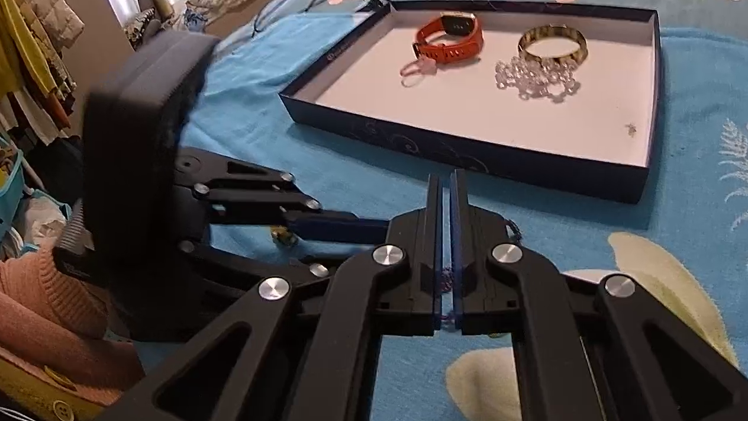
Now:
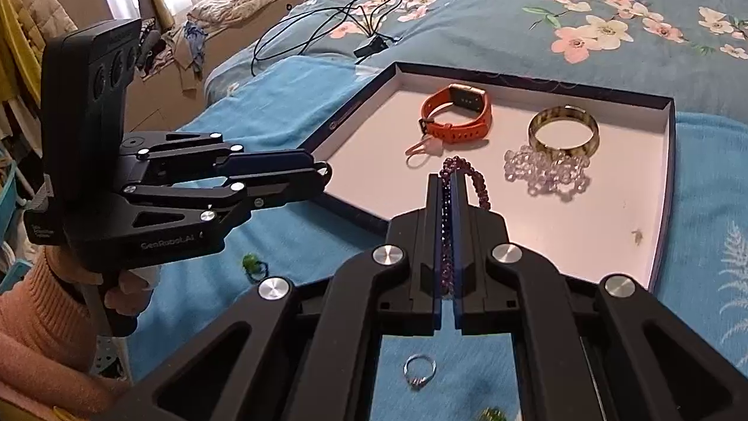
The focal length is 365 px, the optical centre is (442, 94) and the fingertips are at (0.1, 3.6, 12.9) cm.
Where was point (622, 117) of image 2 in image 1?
[609, 33]
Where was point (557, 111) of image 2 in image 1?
[546, 30]
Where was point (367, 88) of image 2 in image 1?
[362, 24]
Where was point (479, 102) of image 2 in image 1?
[470, 26]
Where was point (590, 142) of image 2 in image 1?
[579, 52]
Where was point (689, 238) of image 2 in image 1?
[683, 132]
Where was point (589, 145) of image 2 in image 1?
[577, 54]
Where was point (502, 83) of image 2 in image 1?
[491, 9]
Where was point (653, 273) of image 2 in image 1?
[650, 162]
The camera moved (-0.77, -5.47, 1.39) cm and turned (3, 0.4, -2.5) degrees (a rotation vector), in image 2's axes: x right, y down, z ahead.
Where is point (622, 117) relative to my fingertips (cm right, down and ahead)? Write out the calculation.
Same point in image 1: (609, 33)
Lens distortion: too large to triangulate
Depth by eye ~ 29.7 cm
Right of the camera ~ 16.1 cm
Down from the camera ~ 2.0 cm
From the fingertips = (right, down, depth) - fingertips = (16.1, 2.0, 29.7) - (0.1, 3.6, 12.9) = (16.0, -1.6, 16.8) cm
Would the fingertips close on that exact spot? no
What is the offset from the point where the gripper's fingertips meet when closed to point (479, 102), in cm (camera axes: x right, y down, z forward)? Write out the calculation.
Same point in image 1: (470, 26)
Lens distortion: small
Without the rotation = (470, 26) rotated by (-3, -0.4, 2.5) degrees = (470, 47)
Shift in y = 47 - 102 = -55 px
Pixels from centre = 47 - 94 = -47 px
Depth = (focal length * move down - pixels from centre * move ahead) / shift = (365 * (-5.47) - (-47) * 1.39) / (-55) = (-1996.55 - (-65.33)) / (-55) = -1931.22 / (-55) = 35.1 cm
Right of the camera = (x - centre x) * depth / focal length = (479 - 442) * 35.1 / 365 = 3.6 cm
Down from the camera = (y - centre y) * depth / focal length = (102 - 94) * 35.1 / 365 = 0.8 cm
From the fingertips = (right, down, depth) - fingertips = (3.6, 0.8, 35.1) - (0.1, 3.6, 12.9) = (3.5, -2.8, 22.2) cm
Would the fingertips close on that exact spot? no
